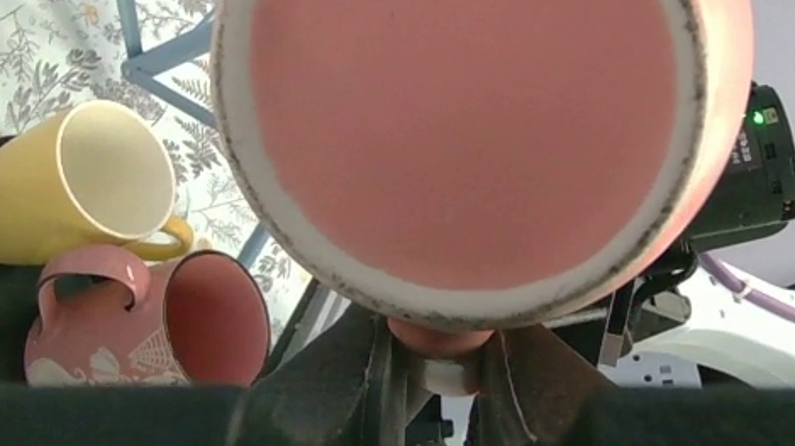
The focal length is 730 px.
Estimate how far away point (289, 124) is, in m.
0.084
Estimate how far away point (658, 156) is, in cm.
7.9
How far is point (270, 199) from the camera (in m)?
0.087
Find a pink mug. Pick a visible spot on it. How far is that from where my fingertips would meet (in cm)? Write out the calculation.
Where the fingertips would meet: pixel (447, 267), depth ≈ 14.9 cm
Pink mug: pixel (133, 316), depth ≈ 38.8 cm
Ahead = object depth − fingertip depth = 38.8 − 14.9 = 23.9 cm
Right of the fingertips ≈ -17.1 cm
Down from the fingertips ≈ 5.6 cm
Total distance = √(ahead² + right² + down²) = √(23.9² + (-17.1)² + 5.6²) = 29.9 cm
